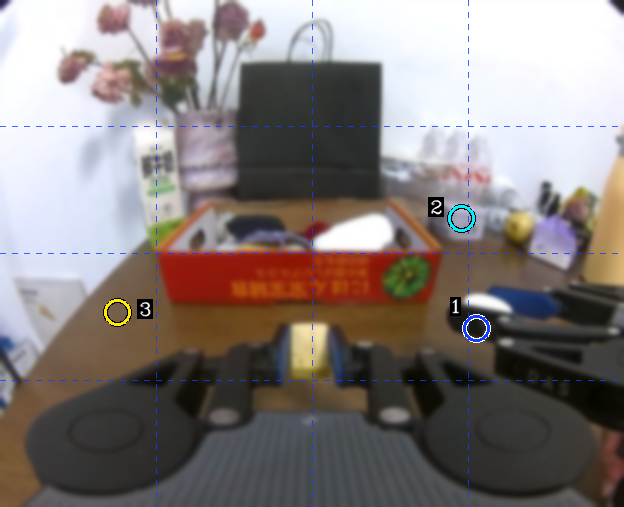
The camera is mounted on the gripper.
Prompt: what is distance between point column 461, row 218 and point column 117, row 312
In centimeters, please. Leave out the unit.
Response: 60.7

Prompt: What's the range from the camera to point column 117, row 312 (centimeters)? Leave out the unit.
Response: 30.8

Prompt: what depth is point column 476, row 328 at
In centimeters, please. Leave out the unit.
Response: 14.9

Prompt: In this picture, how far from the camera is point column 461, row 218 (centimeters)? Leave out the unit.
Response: 52.6

